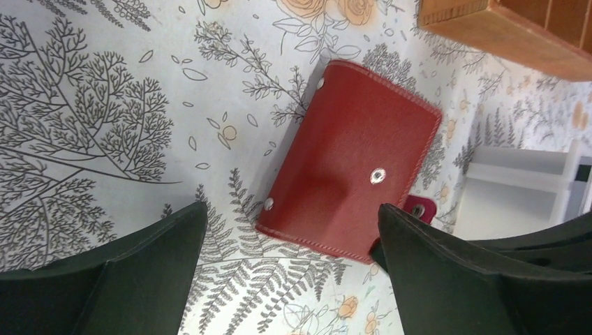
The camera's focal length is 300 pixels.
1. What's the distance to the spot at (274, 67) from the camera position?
It's roughly 6.3 inches from the lens.
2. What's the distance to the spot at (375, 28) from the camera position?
It's roughly 7.7 inches from the lens.
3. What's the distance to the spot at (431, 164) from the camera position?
It's roughly 10.0 inches from the lens.
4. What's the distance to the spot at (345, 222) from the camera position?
It's roughly 6.8 inches from the lens.
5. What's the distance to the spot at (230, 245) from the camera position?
It's roughly 6.5 inches from the lens.
